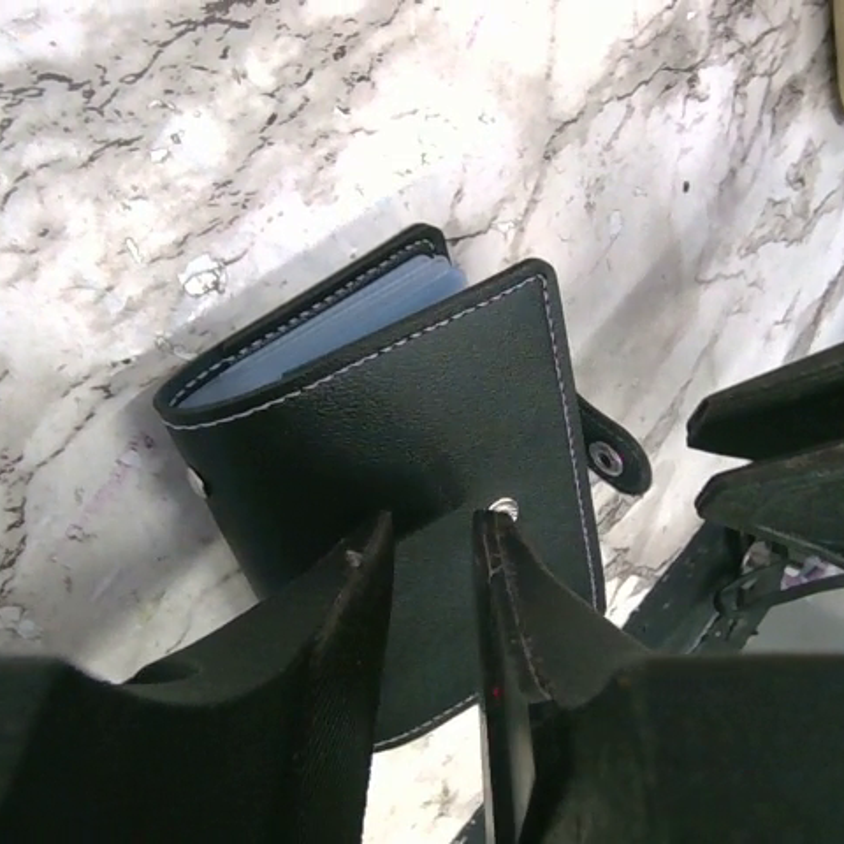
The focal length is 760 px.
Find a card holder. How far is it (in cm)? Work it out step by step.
Pixel: (387, 403)
Opposite edges: (252, 580), (574, 383)
Apparent size = √((574 − 252)² + (580 − 383)²) = 377 px
True size ≈ 7.7 cm
Distance from the camera = focal length × true size / apparent size = 760 × 7.7 / 377 = 15.5 cm
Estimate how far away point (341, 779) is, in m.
0.08
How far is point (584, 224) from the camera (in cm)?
21.2
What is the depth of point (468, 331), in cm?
14.5
